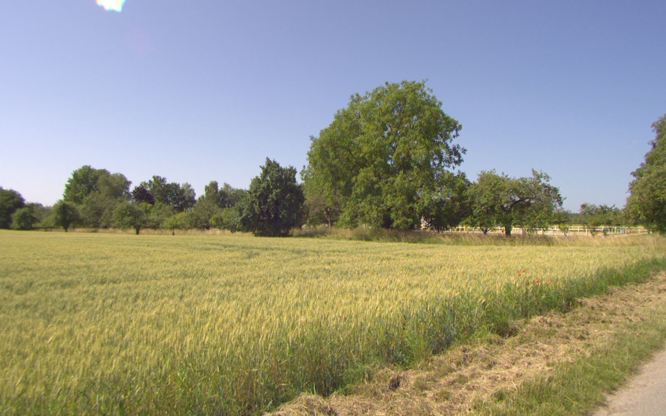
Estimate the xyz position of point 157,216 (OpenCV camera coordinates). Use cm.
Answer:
(-2628, 120, 6442)

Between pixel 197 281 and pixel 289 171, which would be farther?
pixel 289 171

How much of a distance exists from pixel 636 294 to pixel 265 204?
35.1 metres

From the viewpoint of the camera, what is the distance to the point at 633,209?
31550mm

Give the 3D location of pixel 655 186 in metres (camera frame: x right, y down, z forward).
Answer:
(20.47, -1.31, 29.98)

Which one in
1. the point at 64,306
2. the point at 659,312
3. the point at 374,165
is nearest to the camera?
the point at 64,306

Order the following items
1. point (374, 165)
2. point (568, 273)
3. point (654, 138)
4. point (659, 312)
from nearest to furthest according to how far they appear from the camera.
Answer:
point (659, 312) < point (568, 273) < point (374, 165) < point (654, 138)

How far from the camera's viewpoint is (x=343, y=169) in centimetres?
4216

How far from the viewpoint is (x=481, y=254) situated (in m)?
17.0

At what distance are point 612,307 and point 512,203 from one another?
110ft

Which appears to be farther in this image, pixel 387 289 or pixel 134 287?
pixel 134 287

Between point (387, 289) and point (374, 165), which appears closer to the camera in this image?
point (387, 289)

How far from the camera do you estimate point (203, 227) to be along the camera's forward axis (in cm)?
6805

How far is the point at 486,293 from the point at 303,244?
19.2 m

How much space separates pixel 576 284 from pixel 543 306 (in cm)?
225

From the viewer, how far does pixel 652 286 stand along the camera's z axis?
1114cm

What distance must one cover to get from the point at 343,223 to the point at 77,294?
1308 inches

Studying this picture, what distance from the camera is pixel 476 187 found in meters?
37.8

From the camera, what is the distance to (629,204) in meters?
32.0

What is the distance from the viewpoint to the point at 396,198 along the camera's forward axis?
3787 cm

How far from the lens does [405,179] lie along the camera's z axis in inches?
1516

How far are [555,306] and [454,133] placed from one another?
3598 cm

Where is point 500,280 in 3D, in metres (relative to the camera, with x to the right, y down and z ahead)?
(2.93, 1.23, 8.01)
